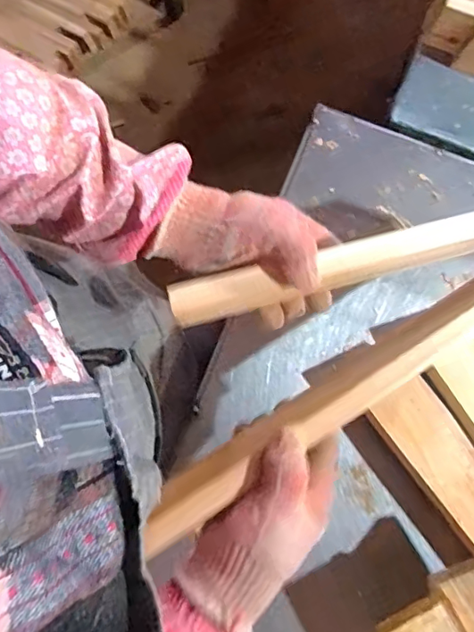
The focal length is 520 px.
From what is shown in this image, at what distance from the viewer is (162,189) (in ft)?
1.139

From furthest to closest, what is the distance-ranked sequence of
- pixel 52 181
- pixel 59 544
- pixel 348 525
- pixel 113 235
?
1. pixel 348 525
2. pixel 113 235
3. pixel 52 181
4. pixel 59 544

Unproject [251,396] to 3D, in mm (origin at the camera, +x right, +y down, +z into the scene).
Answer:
(16, 83, 561)

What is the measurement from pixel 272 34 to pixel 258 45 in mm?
55

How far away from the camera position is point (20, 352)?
21.6 centimetres

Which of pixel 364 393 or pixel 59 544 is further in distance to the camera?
pixel 364 393

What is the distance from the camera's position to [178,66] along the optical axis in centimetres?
138.1

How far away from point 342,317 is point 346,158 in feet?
0.601

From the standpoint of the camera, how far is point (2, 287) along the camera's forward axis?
217 mm

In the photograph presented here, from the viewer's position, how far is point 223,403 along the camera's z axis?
1.845ft

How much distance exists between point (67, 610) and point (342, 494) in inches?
15.64

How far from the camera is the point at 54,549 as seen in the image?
8.34 inches

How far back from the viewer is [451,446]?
1.705 feet

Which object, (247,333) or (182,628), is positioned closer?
(182,628)

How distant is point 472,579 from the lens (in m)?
0.473

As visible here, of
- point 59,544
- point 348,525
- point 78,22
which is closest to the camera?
point 59,544

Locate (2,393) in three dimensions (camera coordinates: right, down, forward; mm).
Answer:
(-80, 26, 185)

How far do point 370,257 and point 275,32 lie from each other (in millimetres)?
1262

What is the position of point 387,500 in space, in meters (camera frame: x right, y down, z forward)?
(0.157, 0.188, 0.553)

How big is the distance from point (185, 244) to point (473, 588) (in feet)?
1.292

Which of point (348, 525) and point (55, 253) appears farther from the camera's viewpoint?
point (348, 525)

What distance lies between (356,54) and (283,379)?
1.062 m

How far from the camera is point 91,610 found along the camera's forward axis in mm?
216
